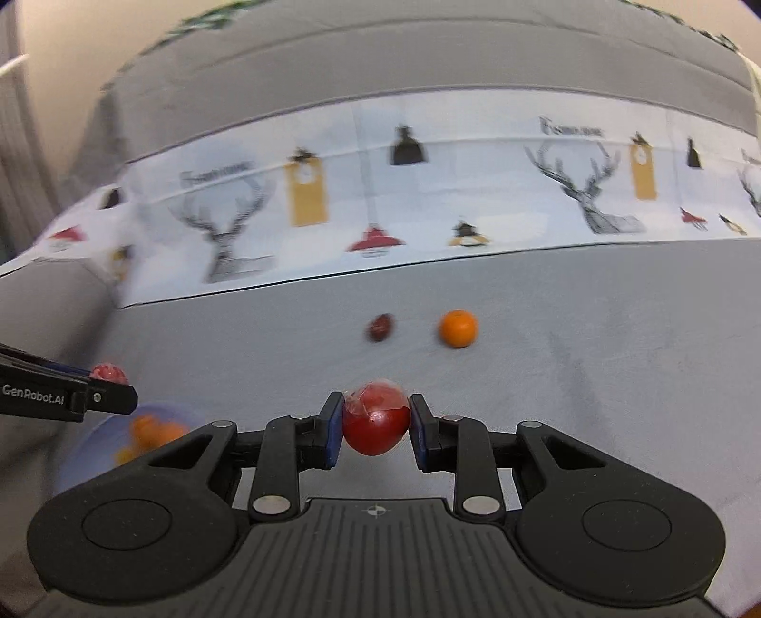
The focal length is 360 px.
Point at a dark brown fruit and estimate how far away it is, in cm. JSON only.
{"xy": [380, 326], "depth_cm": 36.5}
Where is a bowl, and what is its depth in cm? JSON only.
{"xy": [89, 442], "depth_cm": 26.5}
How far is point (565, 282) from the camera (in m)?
0.397
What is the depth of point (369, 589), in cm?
3.8
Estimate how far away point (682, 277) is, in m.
0.365
